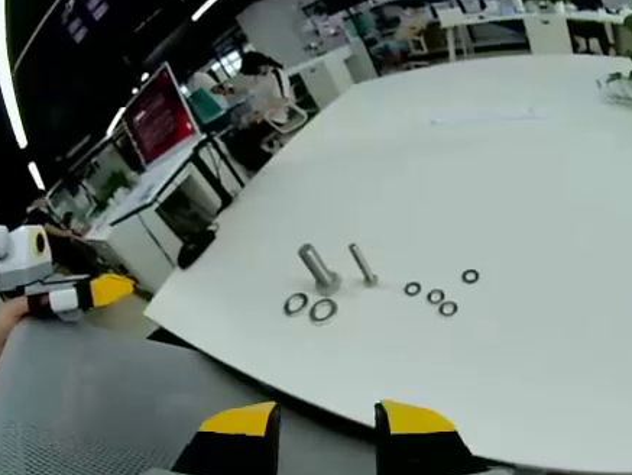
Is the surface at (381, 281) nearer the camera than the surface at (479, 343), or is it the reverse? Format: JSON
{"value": "surface at (479, 343)"}
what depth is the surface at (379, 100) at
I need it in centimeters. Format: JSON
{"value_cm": 90}
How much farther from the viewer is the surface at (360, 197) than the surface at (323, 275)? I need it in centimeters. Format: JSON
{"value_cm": 14}
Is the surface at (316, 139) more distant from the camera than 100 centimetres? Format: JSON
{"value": false}
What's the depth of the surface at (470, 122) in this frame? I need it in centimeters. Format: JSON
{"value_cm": 54}
